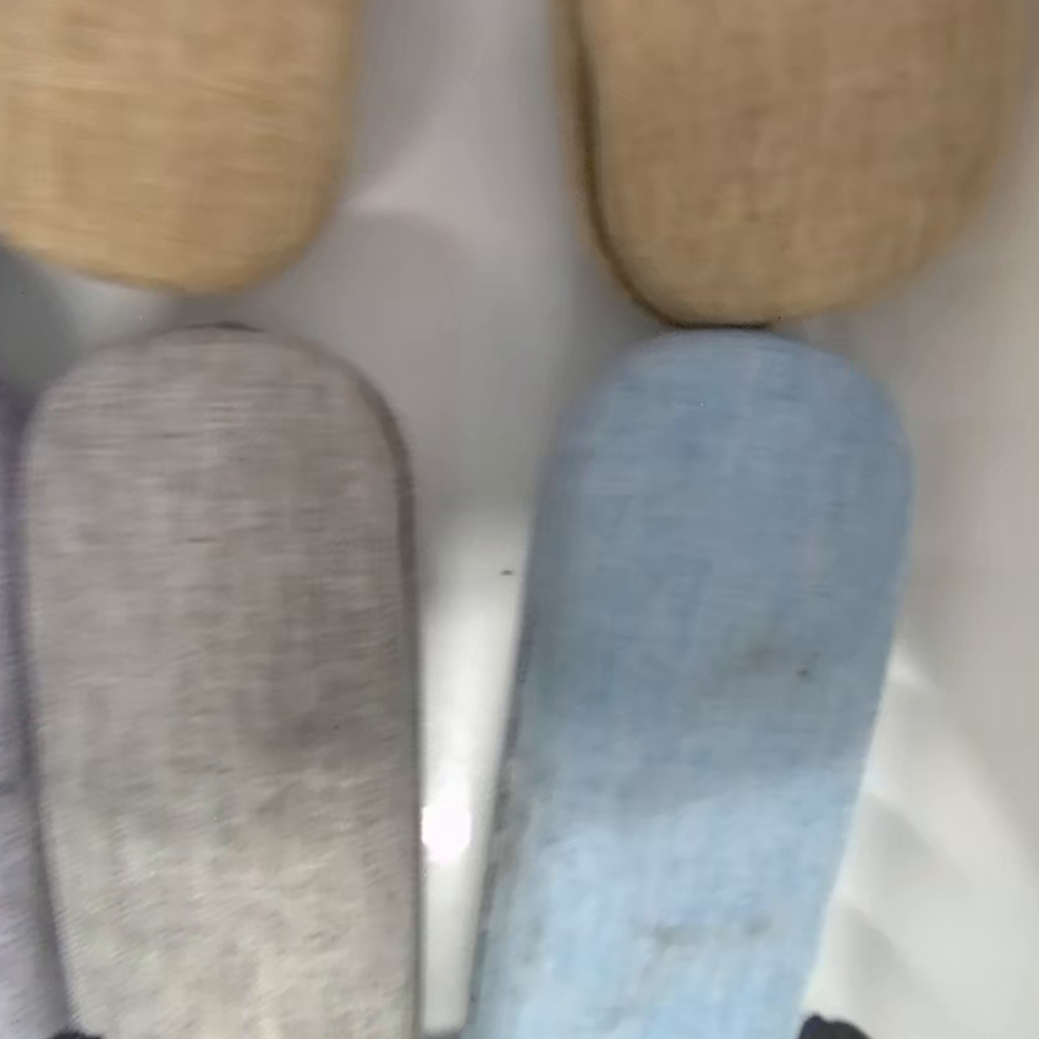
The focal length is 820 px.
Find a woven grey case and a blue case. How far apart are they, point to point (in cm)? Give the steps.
Woven grey case: at (213, 468), depth ≈ 11.4 cm
Blue case: at (726, 489), depth ≈ 11.9 cm
Gap across the image ≈ 7.3 cm
Depth gap = 11.9 − 11.4 = 0.5 cm
Straight-line distance = √(gap across the image² + depth gap²) = √(7.3² + 0.5²) = 7.3 cm
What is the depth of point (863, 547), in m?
0.12
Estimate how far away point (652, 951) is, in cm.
13.4
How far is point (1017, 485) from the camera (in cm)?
12.4
